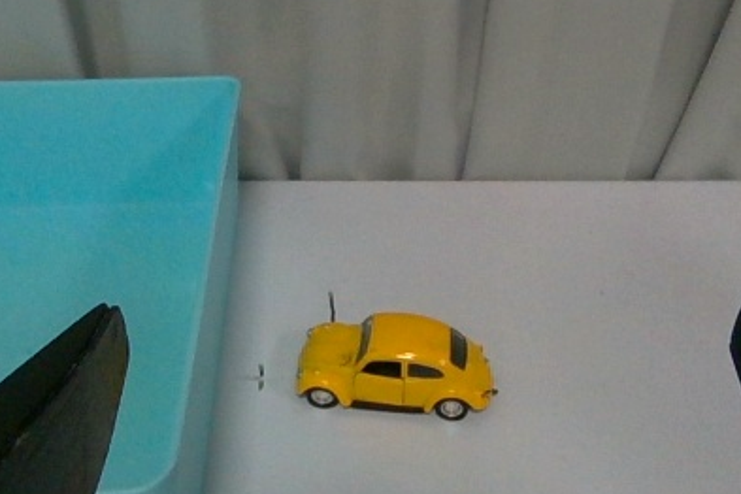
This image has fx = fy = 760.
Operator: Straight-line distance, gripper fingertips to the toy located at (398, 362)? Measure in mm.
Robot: About 300 mm.
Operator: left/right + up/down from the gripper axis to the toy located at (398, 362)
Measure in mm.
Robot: Right 17 mm and down 219 mm.
